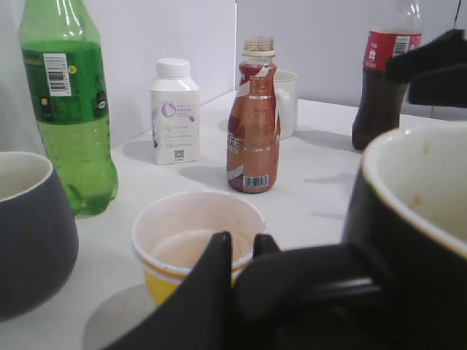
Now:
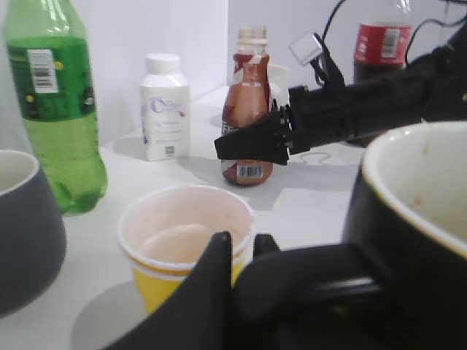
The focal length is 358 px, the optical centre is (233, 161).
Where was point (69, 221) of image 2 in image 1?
[80, 223]
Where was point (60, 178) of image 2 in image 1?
[71, 180]
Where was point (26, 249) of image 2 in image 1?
[39, 250]
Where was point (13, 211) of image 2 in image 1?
[27, 212]
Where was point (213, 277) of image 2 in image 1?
on the gripper
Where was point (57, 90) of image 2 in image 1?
[71, 94]
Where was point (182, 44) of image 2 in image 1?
[192, 49]
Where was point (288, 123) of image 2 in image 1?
moved
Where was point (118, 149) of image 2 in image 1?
[128, 153]
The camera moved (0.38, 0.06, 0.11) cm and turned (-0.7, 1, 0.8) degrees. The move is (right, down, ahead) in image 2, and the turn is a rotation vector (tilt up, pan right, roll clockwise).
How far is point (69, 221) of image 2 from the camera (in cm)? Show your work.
Match in image 1: (80, 223)
Lens distortion: small
Without the rotation = (80, 223) rotated by (0.7, -1, -0.8) degrees = (74, 221)
Shift in x = 74 − 69 = 5 px, too small to triangulate
Depth ≈ 33.1 cm
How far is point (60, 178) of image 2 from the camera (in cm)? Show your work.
Match in image 1: (71, 180)
Lens distortion: small
Without the rotation = (71, 180) rotated by (0.7, -1, -0.8) degrees = (64, 178)
Shift in x = 64 − 60 = 4 px, too small to triangulate
Depth ≈ 32.0 cm
